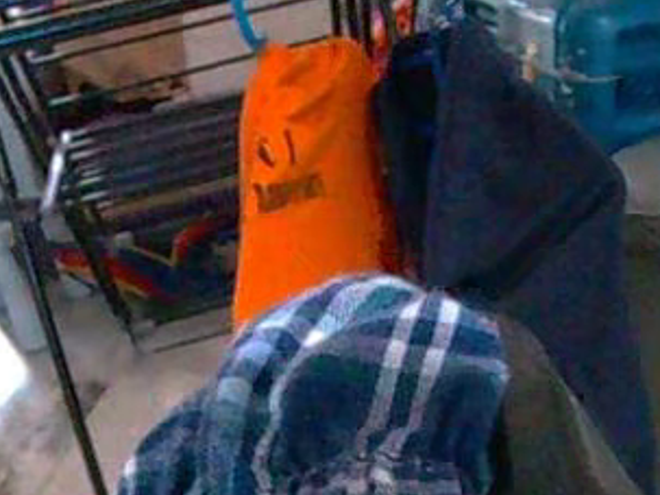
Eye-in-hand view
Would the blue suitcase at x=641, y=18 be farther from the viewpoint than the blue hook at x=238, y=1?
Yes
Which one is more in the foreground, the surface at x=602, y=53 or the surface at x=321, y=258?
The surface at x=321, y=258
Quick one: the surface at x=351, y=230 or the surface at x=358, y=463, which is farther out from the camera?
The surface at x=351, y=230
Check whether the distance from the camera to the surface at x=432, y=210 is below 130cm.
Yes
